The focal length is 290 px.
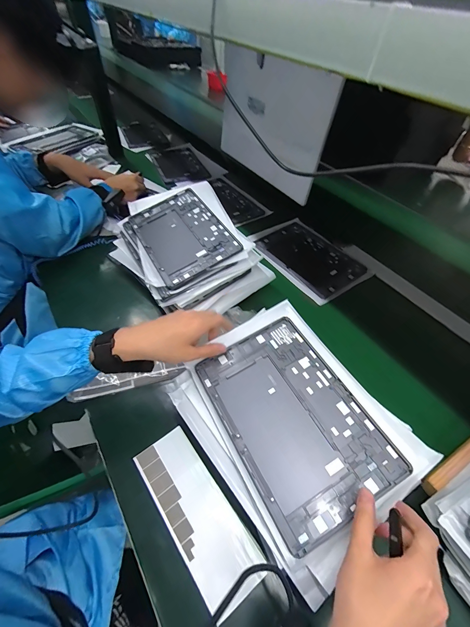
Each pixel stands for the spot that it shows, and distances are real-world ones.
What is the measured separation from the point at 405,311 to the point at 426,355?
0.12m

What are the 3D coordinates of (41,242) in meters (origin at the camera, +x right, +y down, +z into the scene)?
(-0.436, -0.160, 0.654)

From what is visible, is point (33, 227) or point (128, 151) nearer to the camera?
point (33, 227)

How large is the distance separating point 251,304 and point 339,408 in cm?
28.6

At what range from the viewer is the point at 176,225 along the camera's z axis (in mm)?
643

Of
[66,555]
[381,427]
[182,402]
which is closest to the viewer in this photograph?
[381,427]

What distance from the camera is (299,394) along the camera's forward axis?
15.74 inches

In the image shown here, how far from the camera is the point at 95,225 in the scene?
0.75 m

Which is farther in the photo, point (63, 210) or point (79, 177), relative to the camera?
point (79, 177)

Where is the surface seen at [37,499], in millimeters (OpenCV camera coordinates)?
(-358, 338, 525)

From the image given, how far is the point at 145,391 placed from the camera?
1.655 feet

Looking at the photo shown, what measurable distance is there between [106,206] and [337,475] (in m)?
0.78

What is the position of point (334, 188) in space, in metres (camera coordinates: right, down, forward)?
(0.279, -0.353, 0.817)

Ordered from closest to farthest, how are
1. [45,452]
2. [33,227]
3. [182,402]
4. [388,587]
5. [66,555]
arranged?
[388,587]
[182,402]
[66,555]
[33,227]
[45,452]

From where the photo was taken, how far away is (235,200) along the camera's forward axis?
2.999 feet

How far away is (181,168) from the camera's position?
1.08 m

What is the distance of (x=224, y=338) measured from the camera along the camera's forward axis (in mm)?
449

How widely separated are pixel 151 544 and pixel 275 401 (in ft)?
0.81

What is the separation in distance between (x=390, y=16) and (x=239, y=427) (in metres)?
0.44

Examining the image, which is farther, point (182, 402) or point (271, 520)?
point (182, 402)

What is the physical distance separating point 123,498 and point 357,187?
0.91 metres

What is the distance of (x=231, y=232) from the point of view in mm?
610

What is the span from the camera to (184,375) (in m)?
0.44
